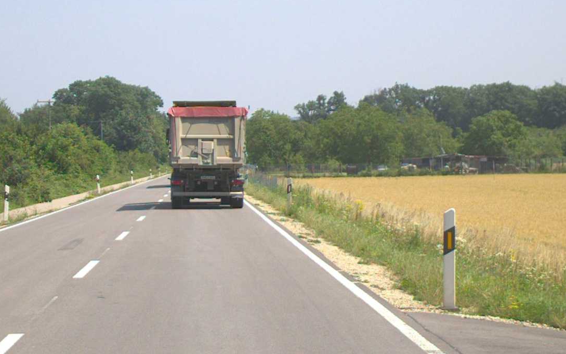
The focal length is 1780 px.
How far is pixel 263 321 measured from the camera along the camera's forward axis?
17.0 meters

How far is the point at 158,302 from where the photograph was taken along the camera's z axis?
1918 centimetres

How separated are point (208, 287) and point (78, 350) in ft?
23.3

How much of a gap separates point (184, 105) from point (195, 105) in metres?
0.42

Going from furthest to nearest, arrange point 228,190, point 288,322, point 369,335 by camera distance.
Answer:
point 228,190 → point 288,322 → point 369,335

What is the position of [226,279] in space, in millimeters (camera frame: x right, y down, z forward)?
(-724, 1319, 23073)

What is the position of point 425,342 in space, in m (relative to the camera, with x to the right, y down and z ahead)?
(1.20, 1.38, 14.96)

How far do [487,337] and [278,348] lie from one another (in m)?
2.11

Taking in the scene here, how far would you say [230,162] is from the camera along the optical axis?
58.3 meters

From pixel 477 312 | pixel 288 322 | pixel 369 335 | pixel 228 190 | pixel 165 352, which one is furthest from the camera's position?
pixel 228 190

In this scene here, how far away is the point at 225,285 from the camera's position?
21823mm

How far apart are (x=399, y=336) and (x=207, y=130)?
142ft

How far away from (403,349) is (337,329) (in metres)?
1.65

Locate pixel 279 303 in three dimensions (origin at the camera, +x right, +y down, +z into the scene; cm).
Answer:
(-4, 135, 1918)

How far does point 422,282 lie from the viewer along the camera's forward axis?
22.1 metres

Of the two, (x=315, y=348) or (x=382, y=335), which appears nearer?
(x=315, y=348)

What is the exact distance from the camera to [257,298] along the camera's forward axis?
19523mm

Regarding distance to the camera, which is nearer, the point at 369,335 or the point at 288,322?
the point at 369,335

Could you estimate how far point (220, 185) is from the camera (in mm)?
64407

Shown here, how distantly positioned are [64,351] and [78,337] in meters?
1.12

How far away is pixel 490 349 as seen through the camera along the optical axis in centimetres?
1452

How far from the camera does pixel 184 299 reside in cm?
1952
